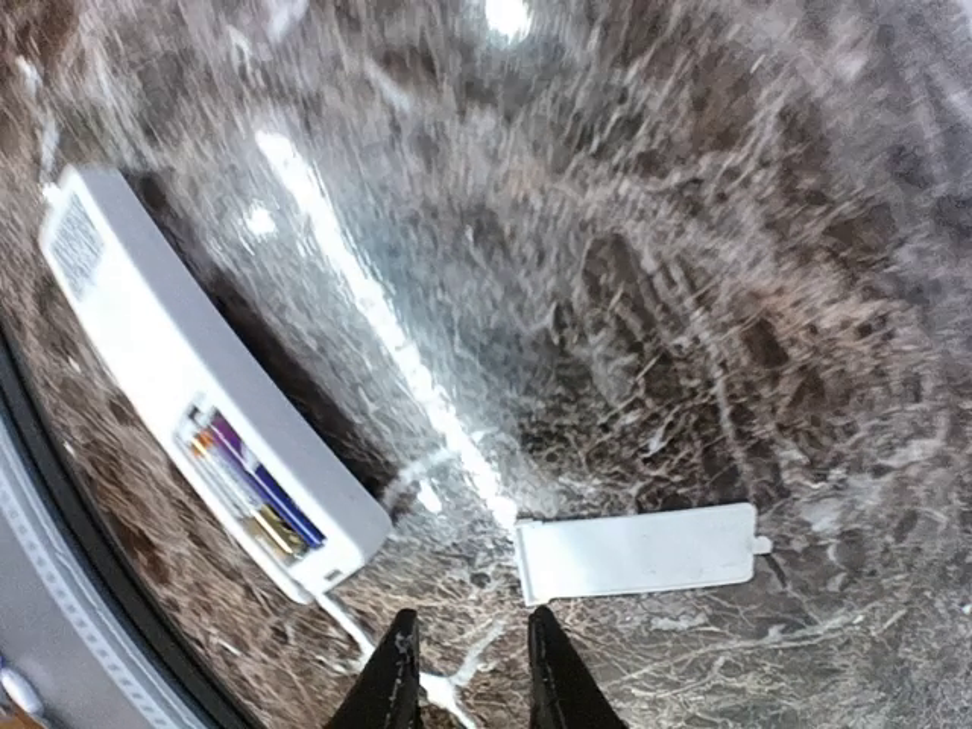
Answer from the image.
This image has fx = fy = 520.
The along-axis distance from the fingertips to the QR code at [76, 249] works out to 6.6 centimeters.
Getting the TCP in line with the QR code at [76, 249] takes 12.2 centimeters to the left and 6.5 centimeters up.
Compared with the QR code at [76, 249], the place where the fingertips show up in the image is lower.
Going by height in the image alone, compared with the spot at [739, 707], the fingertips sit higher.
